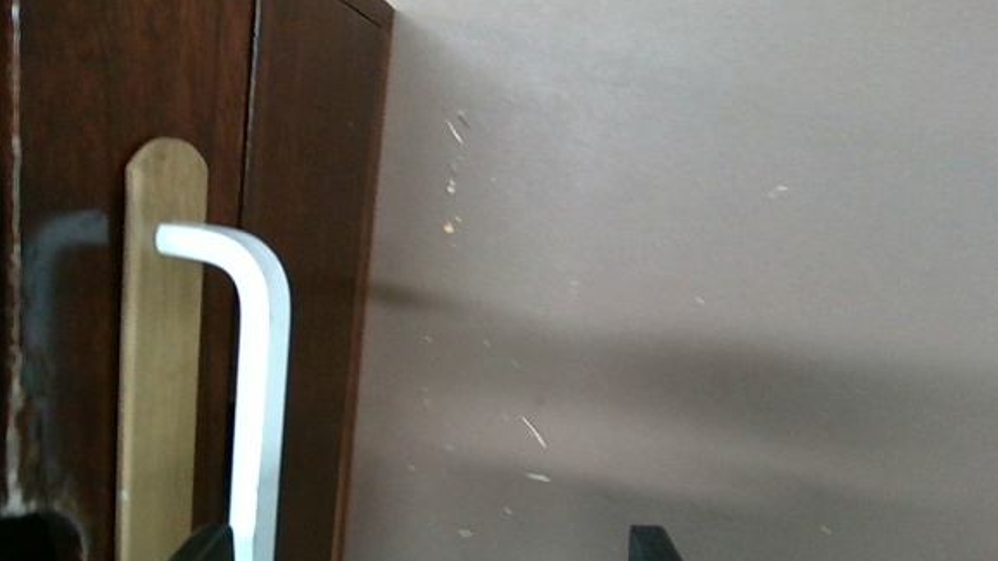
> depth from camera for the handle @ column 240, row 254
16 cm
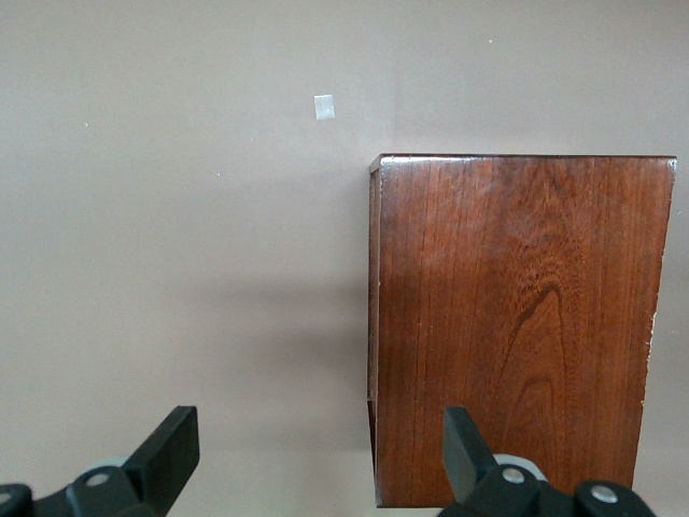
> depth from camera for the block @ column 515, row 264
37 cm
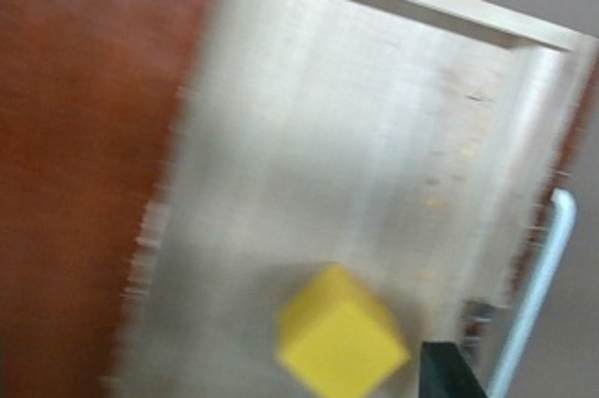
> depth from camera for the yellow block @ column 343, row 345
36 cm
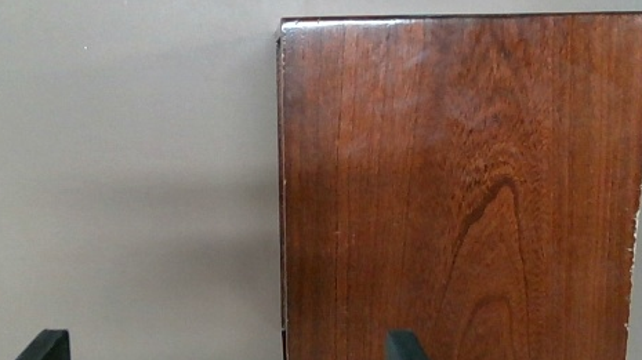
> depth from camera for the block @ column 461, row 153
38 cm
